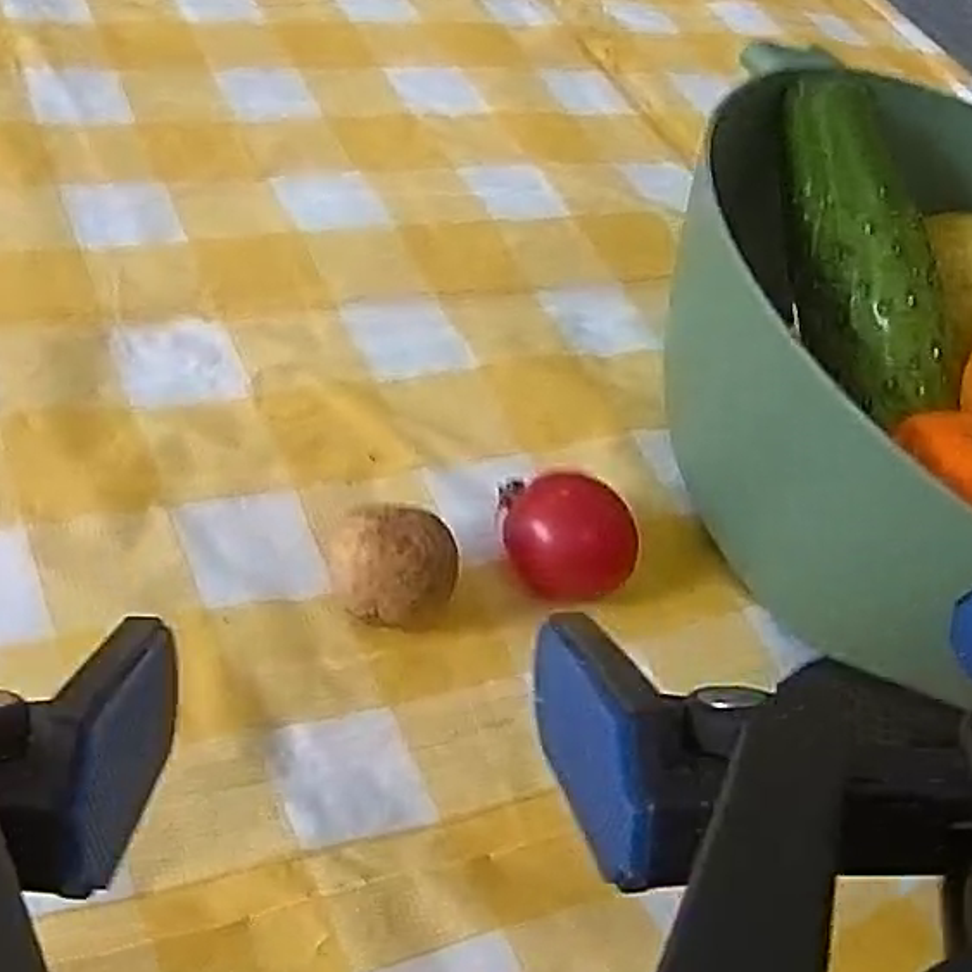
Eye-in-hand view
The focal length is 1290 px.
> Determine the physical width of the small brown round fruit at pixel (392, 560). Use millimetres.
Close to 27 millimetres.
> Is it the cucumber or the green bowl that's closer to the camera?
Going with the green bowl.
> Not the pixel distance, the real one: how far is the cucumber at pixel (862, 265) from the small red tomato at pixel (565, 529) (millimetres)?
It comes to 102 millimetres.
